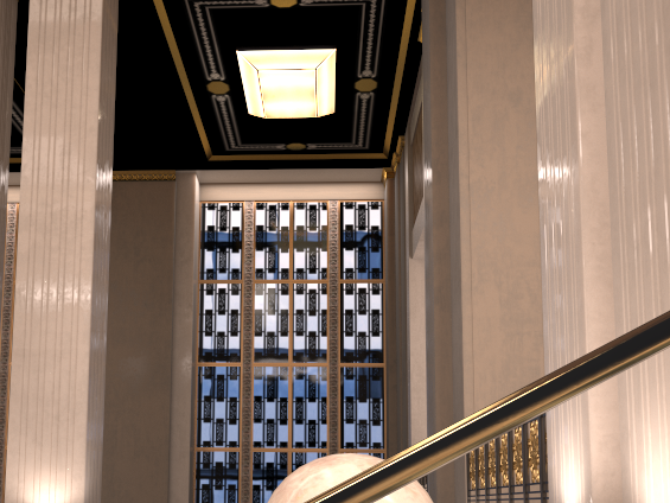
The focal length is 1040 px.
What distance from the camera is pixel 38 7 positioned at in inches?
385

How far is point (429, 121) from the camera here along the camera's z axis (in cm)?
964

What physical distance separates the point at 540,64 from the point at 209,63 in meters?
8.89

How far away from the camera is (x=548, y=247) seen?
425 cm

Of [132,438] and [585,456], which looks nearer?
[585,456]

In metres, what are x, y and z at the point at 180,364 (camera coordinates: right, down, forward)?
(-2.36, 1.73, 15.78)

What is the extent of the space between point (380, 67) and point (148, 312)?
5422 millimetres

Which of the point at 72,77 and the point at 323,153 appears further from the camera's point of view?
the point at 323,153

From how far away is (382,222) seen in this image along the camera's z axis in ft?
55.6

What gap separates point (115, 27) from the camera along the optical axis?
10.4 m

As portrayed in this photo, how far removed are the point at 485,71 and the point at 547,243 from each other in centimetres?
485

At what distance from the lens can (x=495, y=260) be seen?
27.9 ft

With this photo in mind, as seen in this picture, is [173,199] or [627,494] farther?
[173,199]

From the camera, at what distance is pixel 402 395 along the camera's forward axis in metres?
14.9

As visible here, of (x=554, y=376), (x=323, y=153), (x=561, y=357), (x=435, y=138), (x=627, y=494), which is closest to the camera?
(x=554, y=376)

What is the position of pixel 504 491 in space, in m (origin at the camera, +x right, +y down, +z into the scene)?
(1.30, 1.85, 8.06)

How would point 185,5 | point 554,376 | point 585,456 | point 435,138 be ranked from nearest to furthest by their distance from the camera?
point 554,376
point 585,456
point 435,138
point 185,5

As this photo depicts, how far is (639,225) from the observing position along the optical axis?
304 centimetres

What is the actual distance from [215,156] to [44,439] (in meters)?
8.05

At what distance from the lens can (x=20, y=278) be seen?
9170mm

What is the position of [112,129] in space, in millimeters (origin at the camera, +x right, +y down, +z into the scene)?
(-2171, -1182, 10141)

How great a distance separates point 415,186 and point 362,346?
3474 millimetres

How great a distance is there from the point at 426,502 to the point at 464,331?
5689 mm
